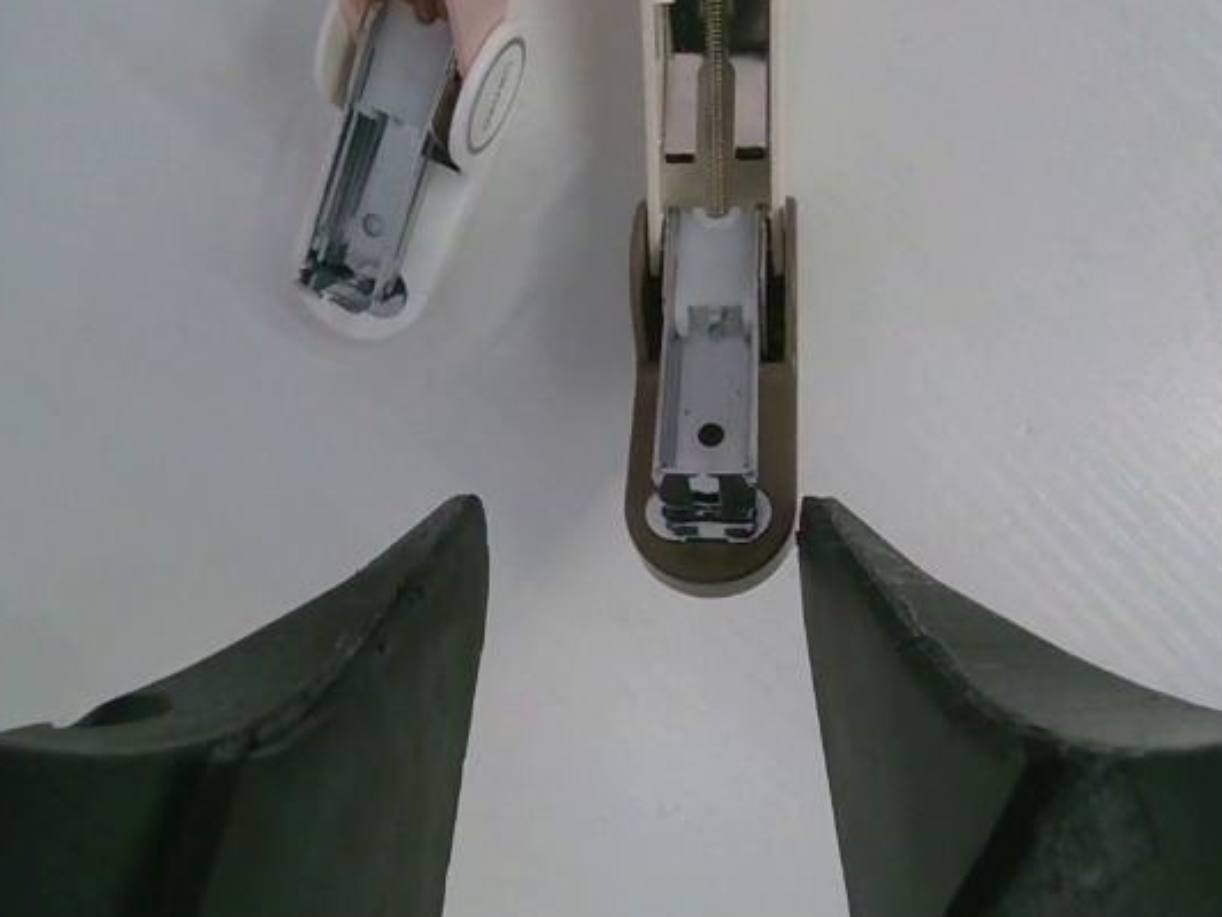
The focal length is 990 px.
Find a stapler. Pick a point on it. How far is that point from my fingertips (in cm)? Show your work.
Where the fingertips would meet: at (641, 521), depth: about 14.9 cm
Stapler: at (421, 47), depth: about 16.0 cm
Forward = object depth - fingertip depth = 16.0 - 14.9 = 1.1 cm
Right of the fingertips: about -3.6 cm
Down from the fingertips: about -7.5 cm
Straight-line distance = sqrt(forward^2 + right^2 + down^2) = sqrt(1.1^2 + (-3.6)^2 + (-7.5)^2) = 8.4 cm
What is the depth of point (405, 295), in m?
0.19
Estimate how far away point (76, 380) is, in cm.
20.9
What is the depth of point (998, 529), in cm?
19.0
